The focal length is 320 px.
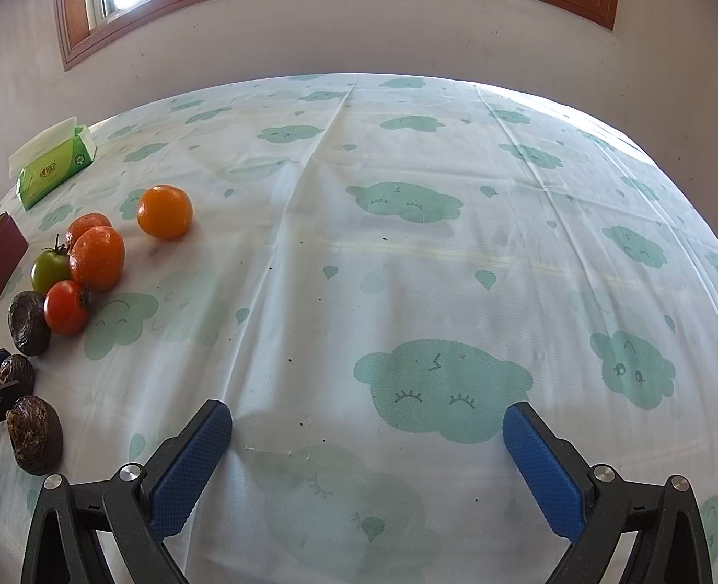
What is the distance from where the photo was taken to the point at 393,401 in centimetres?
11.5

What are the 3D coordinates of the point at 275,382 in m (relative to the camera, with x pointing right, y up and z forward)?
(-0.033, -0.035, 0.120)

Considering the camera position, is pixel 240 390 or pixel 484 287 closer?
pixel 240 390

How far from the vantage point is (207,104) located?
0.388 metres

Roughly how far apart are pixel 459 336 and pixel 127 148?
1.485ft

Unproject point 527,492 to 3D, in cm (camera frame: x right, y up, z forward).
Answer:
(6.2, -7.3, 8.9)

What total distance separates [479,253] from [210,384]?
0.148 meters

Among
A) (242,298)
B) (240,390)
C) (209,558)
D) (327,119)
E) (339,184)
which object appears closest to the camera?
(209,558)

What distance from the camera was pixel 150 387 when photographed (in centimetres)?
11.7

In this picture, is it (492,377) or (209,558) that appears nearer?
(209,558)

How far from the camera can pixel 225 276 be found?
0.517ft

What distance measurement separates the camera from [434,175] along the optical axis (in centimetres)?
22.0

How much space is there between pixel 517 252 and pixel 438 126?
0.187m

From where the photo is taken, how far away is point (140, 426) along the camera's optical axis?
105mm

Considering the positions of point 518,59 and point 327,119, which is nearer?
point 327,119

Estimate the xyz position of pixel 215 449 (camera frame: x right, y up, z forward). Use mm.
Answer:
(-49, -53, 92)

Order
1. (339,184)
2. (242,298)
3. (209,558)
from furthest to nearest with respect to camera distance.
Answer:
(339,184) > (242,298) > (209,558)

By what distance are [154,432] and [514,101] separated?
54.3cm

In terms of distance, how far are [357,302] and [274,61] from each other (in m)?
0.743

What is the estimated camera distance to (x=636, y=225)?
0.649 feet

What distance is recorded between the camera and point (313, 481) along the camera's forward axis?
0.096 metres

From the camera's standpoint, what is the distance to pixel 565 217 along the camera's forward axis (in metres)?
0.194

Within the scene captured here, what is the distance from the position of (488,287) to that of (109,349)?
0.198 metres
